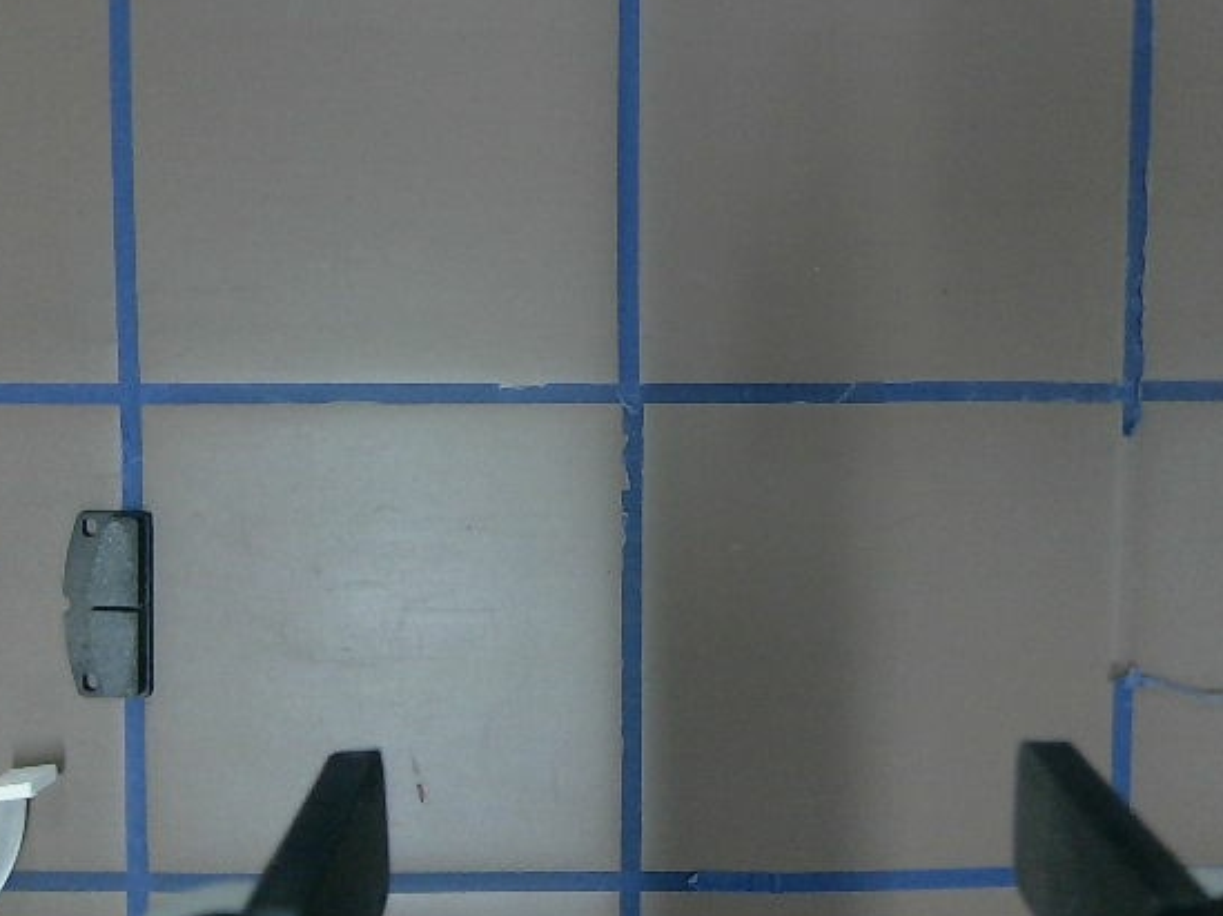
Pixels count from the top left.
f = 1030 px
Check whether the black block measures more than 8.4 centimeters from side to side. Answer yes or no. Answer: No
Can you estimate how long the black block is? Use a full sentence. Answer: Measured along its longest side, the black block is about 9.0 centimeters.
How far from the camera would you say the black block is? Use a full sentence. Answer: The picture puts the black block at a depth of 48.9 centimeters.
